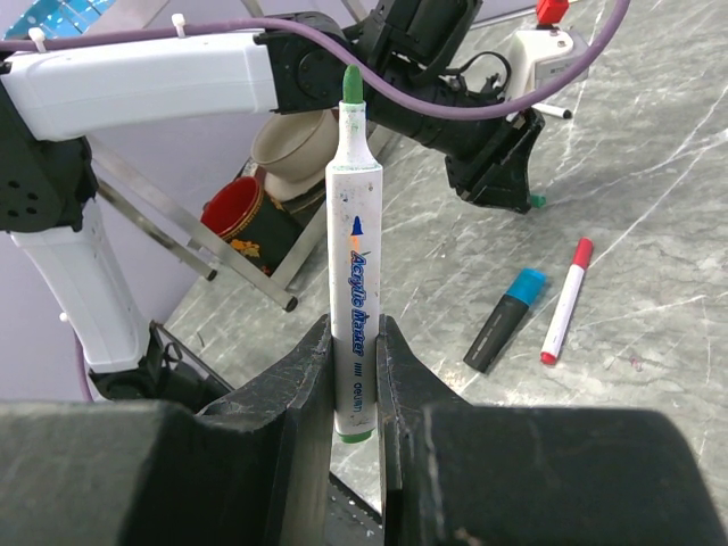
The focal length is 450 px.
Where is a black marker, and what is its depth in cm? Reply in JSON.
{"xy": [521, 295], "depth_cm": 40.1}
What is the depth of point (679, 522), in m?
0.029
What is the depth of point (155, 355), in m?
0.538
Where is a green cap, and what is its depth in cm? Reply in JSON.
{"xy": [353, 76], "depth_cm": 10.2}
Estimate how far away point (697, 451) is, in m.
0.282
